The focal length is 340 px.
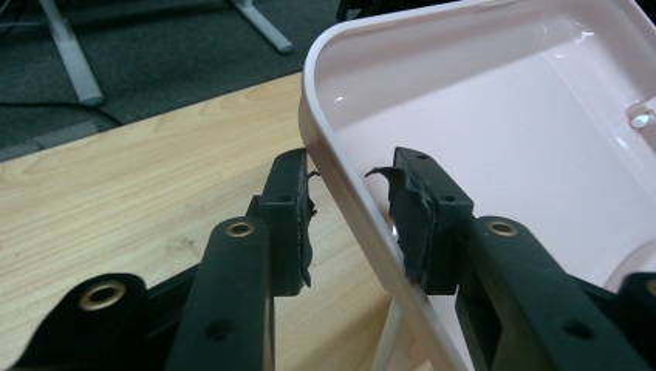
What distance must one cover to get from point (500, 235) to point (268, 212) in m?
0.053

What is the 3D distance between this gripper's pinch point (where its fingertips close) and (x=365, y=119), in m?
0.070

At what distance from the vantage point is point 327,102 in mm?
160

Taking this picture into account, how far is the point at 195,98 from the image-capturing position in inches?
49.09

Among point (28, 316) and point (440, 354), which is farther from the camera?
point (28, 316)

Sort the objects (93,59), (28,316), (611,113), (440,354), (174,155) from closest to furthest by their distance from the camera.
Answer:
(440,354), (28,316), (611,113), (174,155), (93,59)

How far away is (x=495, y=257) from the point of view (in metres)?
0.066

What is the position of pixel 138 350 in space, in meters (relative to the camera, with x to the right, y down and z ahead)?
(-0.033, 0.029, 0.058)

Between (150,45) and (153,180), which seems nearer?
(153,180)

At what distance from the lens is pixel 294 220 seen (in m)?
0.083

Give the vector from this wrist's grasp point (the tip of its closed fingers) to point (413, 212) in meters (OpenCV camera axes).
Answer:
(0.020, 0.012, -0.013)

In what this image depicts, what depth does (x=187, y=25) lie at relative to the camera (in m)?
1.514

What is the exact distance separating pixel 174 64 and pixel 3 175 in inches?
49.89

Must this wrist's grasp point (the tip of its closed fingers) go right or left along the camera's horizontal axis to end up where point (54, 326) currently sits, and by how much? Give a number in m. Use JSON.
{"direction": "left", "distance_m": 0.048}

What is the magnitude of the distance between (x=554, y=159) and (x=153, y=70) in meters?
1.436

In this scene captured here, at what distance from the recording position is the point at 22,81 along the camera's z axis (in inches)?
44.99

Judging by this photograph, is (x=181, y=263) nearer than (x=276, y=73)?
Yes

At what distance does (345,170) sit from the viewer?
0.341 feet

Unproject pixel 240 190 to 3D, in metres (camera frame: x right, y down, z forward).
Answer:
(-0.069, 0.004, 0.265)

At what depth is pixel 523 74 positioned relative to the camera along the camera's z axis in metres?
0.213

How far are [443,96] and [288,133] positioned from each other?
0.159 metres

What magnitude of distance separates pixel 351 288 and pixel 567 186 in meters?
0.146

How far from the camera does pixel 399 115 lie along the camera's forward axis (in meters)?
0.177

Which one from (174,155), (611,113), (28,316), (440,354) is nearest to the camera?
(440,354)

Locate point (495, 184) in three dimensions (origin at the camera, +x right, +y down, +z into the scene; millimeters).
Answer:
(89, -1, 178)

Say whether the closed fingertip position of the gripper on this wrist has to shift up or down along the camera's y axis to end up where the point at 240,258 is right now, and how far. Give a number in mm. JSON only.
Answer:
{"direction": "down", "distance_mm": 19}

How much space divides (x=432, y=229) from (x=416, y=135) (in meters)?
0.101
